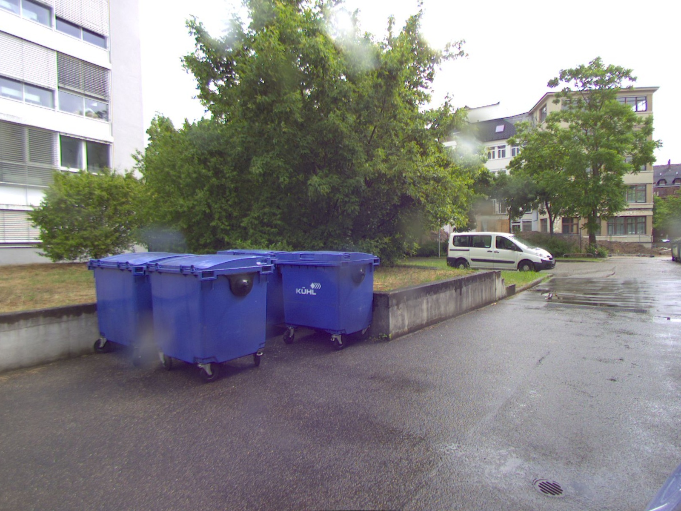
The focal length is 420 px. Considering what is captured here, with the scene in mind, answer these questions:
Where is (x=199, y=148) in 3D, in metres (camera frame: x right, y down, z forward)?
(-3.26, -2.39, 9.93)

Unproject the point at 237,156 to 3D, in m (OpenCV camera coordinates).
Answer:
(-2.57, -2.39, 10.71)

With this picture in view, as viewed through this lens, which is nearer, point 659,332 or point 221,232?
point 659,332

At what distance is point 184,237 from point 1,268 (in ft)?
20.0

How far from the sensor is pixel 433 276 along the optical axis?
874 cm

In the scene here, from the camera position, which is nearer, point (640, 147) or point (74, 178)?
point (74, 178)

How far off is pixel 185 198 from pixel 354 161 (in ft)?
13.9

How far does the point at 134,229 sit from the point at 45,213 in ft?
7.85

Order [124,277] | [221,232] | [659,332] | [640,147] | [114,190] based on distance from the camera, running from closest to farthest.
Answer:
[124,277] → [659,332] → [221,232] → [114,190] → [640,147]

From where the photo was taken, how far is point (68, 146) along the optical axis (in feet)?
72.1

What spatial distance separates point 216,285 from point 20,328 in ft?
8.74

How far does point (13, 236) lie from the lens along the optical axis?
15.9 m

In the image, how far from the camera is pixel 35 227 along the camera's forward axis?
13718 millimetres

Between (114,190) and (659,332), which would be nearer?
(659,332)

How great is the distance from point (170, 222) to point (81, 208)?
4.70 meters

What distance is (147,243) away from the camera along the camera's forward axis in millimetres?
11860

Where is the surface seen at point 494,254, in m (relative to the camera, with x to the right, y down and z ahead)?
(7.08, -0.06, 19.11)

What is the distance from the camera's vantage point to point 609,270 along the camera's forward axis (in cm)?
1871

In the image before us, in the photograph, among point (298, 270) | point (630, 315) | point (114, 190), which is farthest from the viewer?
point (114, 190)

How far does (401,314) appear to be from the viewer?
21.5 ft

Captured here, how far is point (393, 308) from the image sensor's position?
6.37m

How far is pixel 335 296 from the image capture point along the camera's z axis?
226 inches

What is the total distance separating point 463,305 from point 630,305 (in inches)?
164
